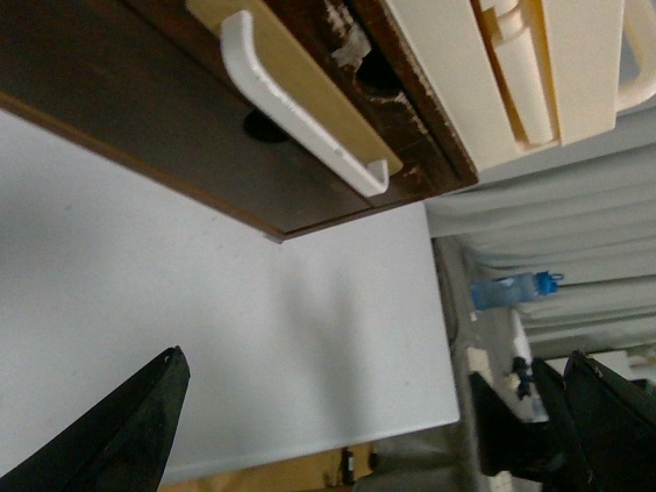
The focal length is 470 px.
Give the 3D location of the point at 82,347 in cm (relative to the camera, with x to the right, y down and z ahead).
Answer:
(-14.8, 6.1, 27.5)

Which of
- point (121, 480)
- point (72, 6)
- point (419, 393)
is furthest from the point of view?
point (419, 393)

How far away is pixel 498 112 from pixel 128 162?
0.25 metres

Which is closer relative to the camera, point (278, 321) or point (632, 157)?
point (278, 321)

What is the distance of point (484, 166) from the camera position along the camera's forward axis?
379 millimetres

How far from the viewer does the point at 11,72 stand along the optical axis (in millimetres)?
233

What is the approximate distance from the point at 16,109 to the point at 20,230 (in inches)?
2.73

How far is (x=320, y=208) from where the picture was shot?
0.42 metres

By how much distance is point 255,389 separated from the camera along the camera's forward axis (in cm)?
39.7

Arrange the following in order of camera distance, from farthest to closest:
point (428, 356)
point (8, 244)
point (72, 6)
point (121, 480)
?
point (428, 356)
point (8, 244)
point (72, 6)
point (121, 480)

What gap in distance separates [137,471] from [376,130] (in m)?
0.26

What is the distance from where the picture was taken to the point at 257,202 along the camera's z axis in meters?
0.40

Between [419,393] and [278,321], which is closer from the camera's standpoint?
[278,321]

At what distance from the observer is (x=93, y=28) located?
0.21m

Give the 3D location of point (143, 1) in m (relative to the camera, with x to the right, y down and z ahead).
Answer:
(-0.078, -0.104, 0.198)

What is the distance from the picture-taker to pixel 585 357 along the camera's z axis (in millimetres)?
94

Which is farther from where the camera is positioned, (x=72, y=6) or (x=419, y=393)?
(x=419, y=393)

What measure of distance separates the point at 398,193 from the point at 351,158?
121mm

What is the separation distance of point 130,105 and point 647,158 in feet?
2.97

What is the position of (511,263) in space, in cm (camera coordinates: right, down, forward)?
(54.7, 5.2, 138.7)

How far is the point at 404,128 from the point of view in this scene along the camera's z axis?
307mm

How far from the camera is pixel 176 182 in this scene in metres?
0.36

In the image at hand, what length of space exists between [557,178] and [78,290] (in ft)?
2.83
